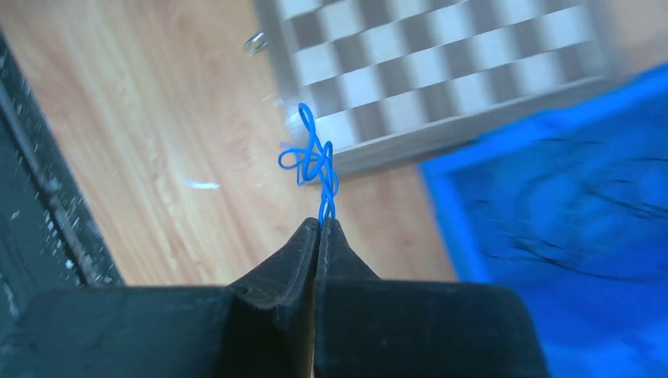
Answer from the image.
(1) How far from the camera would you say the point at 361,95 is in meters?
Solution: 0.291m
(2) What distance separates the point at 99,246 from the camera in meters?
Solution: 0.334m
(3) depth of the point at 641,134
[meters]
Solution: 0.300m
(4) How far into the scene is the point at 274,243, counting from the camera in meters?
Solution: 0.320m
